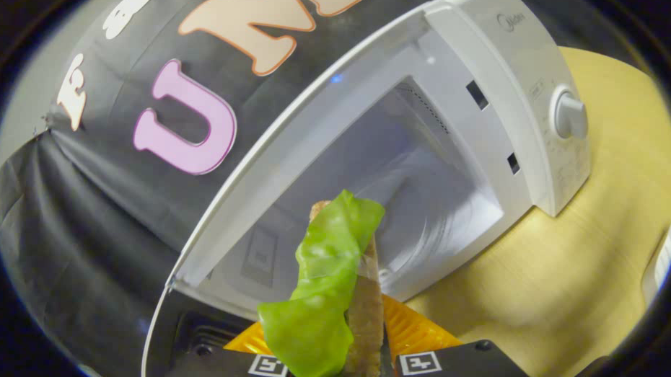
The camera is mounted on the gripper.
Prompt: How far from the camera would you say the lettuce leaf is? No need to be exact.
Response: 0.08 metres

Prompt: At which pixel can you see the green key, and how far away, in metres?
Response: I don't see any green key in this image.

